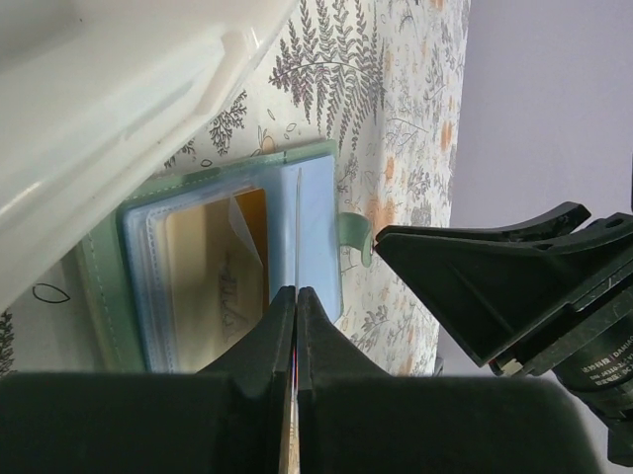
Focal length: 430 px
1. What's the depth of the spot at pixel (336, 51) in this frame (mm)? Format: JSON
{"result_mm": 234}
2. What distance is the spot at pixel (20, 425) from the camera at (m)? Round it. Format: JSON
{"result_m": 0.03}
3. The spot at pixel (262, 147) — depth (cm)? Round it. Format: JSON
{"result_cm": 18}
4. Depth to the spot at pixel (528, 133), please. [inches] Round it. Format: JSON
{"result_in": 25}
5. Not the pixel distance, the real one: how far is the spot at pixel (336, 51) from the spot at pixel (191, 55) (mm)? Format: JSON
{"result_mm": 176}
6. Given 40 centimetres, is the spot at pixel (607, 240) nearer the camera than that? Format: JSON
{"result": true}
